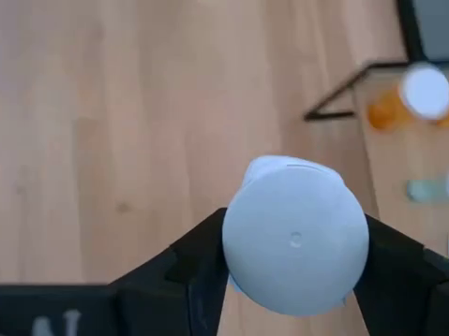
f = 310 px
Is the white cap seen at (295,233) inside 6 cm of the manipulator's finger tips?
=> yep
